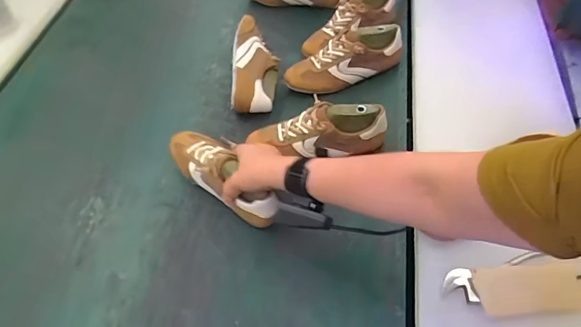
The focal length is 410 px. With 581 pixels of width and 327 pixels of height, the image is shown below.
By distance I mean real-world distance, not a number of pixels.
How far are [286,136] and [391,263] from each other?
0.263 meters

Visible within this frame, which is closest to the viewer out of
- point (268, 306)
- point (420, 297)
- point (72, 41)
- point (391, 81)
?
point (420, 297)

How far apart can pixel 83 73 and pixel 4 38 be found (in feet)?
0.574

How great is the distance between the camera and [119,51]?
1017 mm

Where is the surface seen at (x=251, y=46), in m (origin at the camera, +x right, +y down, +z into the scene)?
(-0.076, -0.231, 0.809)

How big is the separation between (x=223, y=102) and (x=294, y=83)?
0.148 metres

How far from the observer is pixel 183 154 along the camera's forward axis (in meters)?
0.692

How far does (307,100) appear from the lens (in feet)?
2.664

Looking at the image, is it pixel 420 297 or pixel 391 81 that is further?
pixel 391 81

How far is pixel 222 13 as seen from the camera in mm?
992

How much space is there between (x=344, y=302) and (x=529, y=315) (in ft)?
0.764

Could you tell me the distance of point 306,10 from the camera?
100.4 cm

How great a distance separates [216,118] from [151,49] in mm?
338

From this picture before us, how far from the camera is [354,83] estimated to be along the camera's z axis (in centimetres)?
81.0

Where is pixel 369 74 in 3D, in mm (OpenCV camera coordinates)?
(155, -176, 809)

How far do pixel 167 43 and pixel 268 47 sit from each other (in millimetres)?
280

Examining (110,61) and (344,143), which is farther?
(110,61)

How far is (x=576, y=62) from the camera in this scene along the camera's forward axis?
0.860 meters

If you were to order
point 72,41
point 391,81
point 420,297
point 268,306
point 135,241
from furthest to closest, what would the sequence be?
point 72,41
point 391,81
point 135,241
point 268,306
point 420,297

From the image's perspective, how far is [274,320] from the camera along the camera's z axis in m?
0.590

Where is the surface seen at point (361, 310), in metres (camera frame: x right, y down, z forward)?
(0.101, 0.210, 0.584)

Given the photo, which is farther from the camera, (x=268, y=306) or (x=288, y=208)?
(x=268, y=306)

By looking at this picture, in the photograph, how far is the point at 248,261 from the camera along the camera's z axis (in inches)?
23.97
